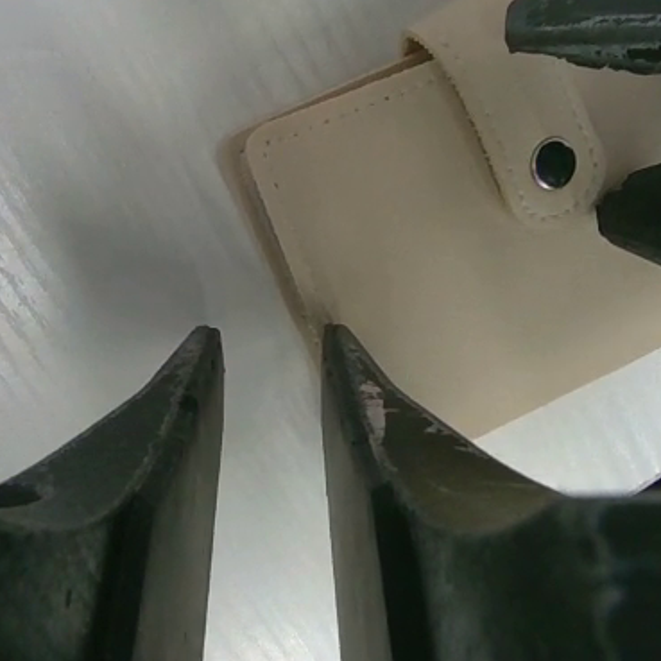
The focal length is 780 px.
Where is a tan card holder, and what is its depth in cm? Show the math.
Pixel: (445, 255)
Endpoints: (437, 13), (614, 368)
Size in pixels = sqrt((614 - 437)**2 + (368 - 13)**2) = 397 px
Physical size ~ 8.2 cm
Distance = focal length * physical size / size in pixels = 780 * 8.2 / 397 = 16.1 cm
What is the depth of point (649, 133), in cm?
15.0
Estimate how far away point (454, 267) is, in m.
0.149
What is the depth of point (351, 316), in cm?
14.8
